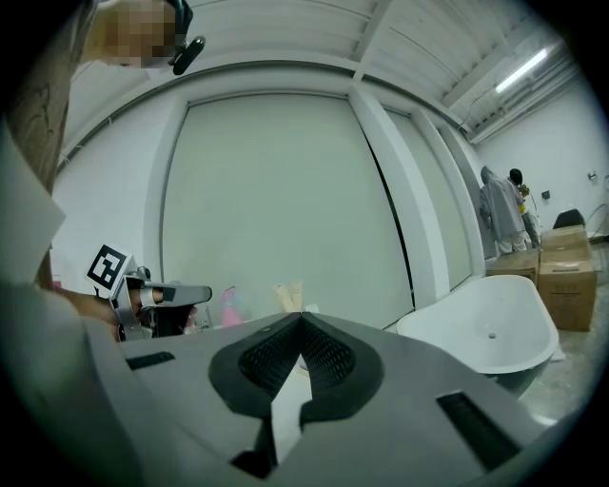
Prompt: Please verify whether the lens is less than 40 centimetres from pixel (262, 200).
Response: nope

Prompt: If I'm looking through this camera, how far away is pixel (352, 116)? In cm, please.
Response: approx. 116.8 centimetres

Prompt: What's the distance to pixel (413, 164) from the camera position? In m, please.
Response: approx. 0.904 metres

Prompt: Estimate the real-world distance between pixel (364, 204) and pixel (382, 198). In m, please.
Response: approx. 0.189 metres

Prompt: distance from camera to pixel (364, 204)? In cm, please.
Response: approx. 98.8 centimetres

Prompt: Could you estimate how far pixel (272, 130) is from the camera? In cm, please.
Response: approx. 96.4 centimetres

